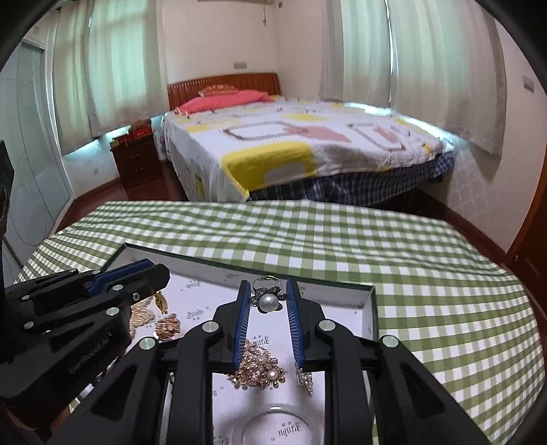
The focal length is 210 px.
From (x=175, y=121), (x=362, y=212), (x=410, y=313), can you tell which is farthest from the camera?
(x=175, y=121)

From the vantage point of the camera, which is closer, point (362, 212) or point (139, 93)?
point (362, 212)

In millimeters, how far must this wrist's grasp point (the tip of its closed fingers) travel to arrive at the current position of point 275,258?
128

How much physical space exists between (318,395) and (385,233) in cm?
28.3

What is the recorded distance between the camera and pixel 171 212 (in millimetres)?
382

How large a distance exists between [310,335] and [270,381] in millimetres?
121

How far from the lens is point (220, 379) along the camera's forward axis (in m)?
0.154

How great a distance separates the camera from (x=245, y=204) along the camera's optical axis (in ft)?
1.305

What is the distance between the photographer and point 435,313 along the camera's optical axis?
0.584 ft

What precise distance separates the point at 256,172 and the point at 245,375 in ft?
1.224

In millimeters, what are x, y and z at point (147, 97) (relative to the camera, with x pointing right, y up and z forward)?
(-1246, 1445, 1570)

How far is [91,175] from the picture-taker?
170.1 centimetres

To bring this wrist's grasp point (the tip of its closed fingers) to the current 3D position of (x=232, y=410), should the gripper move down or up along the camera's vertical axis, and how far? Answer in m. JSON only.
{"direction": "down", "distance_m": 0.112}

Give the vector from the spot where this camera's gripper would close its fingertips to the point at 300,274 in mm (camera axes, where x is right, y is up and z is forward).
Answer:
(38, -9, 111)

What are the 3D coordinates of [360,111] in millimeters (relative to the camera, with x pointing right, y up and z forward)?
(650, 854, 1160)

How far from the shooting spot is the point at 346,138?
57.7 centimetres

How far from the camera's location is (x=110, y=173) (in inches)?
72.47

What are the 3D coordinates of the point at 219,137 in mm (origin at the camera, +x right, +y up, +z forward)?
(-135, 278, 542)

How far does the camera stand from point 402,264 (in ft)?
0.782

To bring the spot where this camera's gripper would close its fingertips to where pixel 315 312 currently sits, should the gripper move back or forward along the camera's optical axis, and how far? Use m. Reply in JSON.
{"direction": "back", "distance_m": 0.043}

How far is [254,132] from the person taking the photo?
565mm

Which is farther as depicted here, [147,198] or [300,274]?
[147,198]

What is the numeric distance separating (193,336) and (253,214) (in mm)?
319

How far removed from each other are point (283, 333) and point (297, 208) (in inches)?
9.60

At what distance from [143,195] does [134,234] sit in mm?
1586

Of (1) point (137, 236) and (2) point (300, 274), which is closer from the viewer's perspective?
(2) point (300, 274)

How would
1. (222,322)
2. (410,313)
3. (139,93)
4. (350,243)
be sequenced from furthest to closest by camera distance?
1. (139,93)
2. (350,243)
3. (410,313)
4. (222,322)
